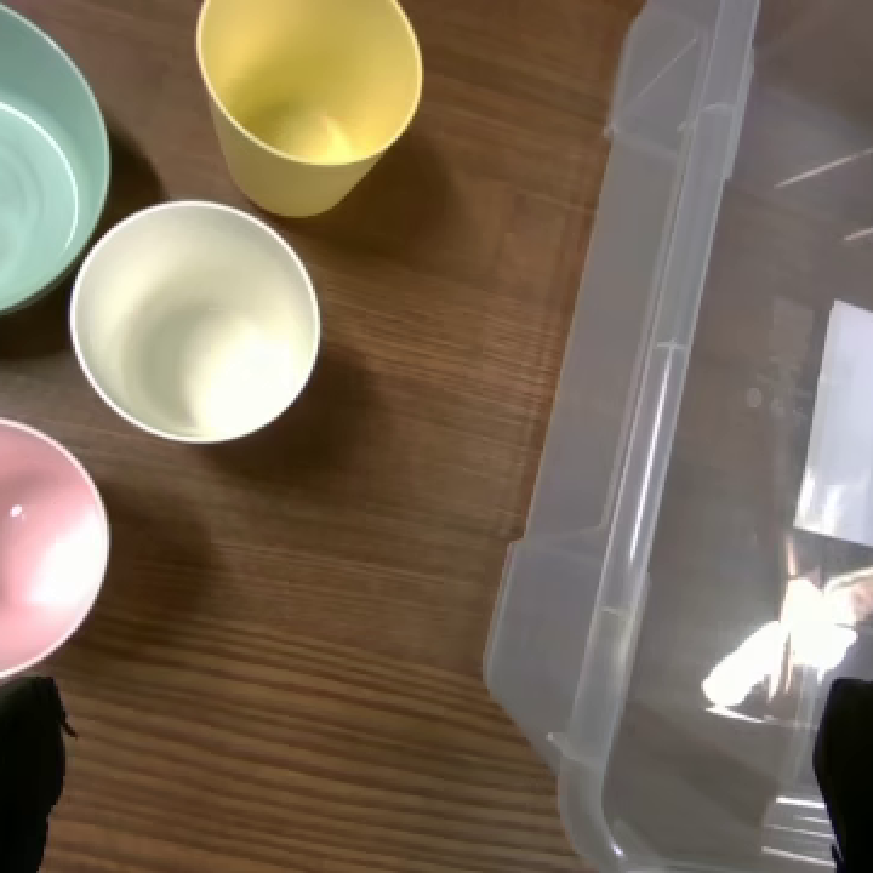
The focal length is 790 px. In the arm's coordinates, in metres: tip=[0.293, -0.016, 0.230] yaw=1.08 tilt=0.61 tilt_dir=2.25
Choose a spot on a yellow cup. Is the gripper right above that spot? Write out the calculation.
Yellow cup: pixel (311, 61)
Spot straight below the gripper: (289, 573)
Offset right in the image ≈ 0.000 m
Offset up in the image ≈ 0.208 m
Image right, in the arm's axes = (cos(yaw), sin(yaw)) = (cos(1.08), sin(1.08)) = (0.471, 0.882)
Image up, in the arm's axes = (-sin(yaw), cos(yaw)) = (-0.882, 0.471)
Move = offset right × image right + offset up × image up = 0.000 × (0.471, 0.882) + 0.208 × (-0.882, 0.471) = (-0.183, 0.098) m
Goal = tip + move = (0.293, -0.016) + (-0.183, 0.098) = (0.110, 0.082) m
Distance to move = √((-0.183)² + 0.098²) = 0.208 m
Lined up (within 0.02 m)? 0.208 ≥ 0.02, so no
